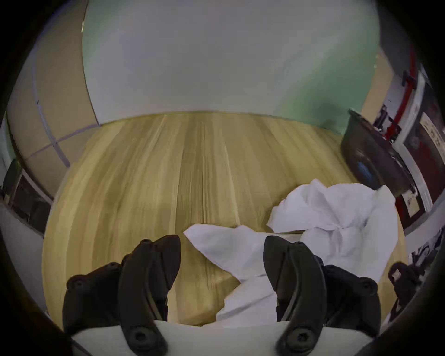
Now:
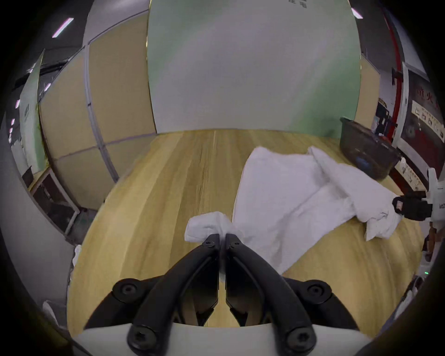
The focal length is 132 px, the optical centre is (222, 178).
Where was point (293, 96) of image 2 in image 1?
[285, 69]
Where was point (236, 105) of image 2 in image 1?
[195, 78]
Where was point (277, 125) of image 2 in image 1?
[257, 107]
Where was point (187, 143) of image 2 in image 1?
[118, 145]
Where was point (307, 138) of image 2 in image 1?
[299, 132]
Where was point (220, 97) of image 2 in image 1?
[172, 68]
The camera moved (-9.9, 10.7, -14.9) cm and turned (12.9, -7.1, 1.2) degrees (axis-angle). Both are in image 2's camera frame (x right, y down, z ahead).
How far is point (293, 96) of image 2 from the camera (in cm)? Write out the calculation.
Match in image 1: (285, 69)
Lens distortion: too large to triangulate
Depth by eye ≈ 47.4 cm
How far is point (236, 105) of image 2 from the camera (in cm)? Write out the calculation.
Match in image 1: (195, 78)
Lens distortion: too large to triangulate
Depth by eye ≈ 50.9 cm
